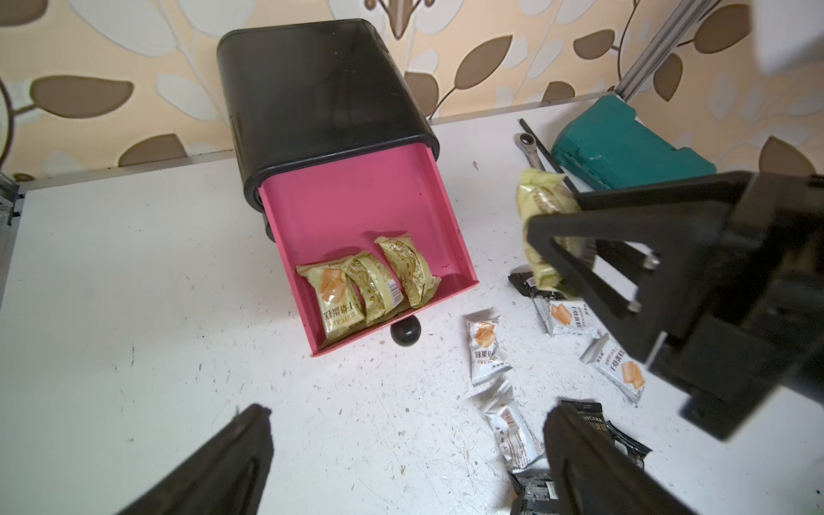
> After a horizontal flip of the picture, which one should I tell a viewer is the rightmost, the white packet at x=605, y=355 or the frontmost yellow-green packet at x=407, y=263?
the frontmost yellow-green packet
> Turn this photo 90° to the right: does the frontmost yellow-green packet at x=407, y=263 end up above or below the black packet at x=628, y=442?
above
> If the items were listed from top to bottom as they appear in the image, would the black packet at x=628, y=442 come after the frontmost yellow-green packet at x=407, y=263?
yes
